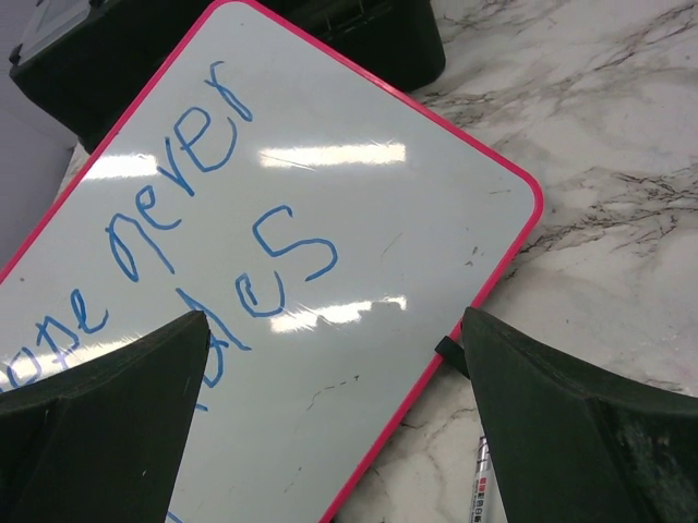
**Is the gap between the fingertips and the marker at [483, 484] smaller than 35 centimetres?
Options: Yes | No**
Yes

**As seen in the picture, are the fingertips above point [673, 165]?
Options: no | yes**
no

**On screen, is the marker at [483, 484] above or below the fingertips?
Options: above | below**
below

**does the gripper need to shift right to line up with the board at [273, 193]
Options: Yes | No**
No

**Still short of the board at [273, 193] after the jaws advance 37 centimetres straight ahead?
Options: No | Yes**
No

